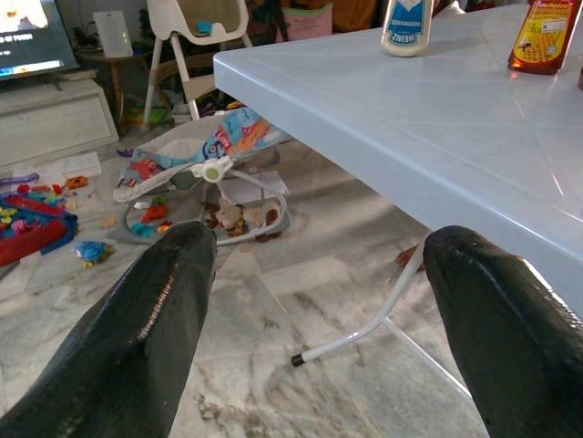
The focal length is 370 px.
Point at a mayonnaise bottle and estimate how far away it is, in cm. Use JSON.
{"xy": [407, 26], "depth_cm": 46.1}
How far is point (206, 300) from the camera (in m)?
0.095
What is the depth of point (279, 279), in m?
1.155
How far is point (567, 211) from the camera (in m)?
0.218
